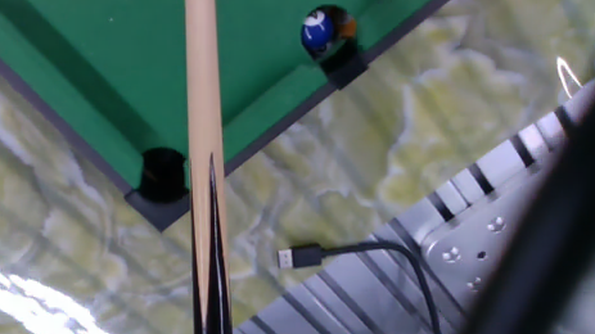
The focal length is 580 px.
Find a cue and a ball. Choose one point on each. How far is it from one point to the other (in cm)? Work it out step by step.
Cue: pixel (211, 285), depth ≈ 16.8 cm
Ball: pixel (318, 27), depth ≈ 37.8 cm
Difference in the image plane ≈ 15.9 cm
Depth difference = 37.8 - 16.8 = 21.0 cm
Distance = √(difference in the image plane² + depth difference²) = √(15.9² + 21.0²) = 26.3 cm
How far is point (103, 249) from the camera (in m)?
0.511
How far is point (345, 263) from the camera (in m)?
0.537
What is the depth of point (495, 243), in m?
0.520
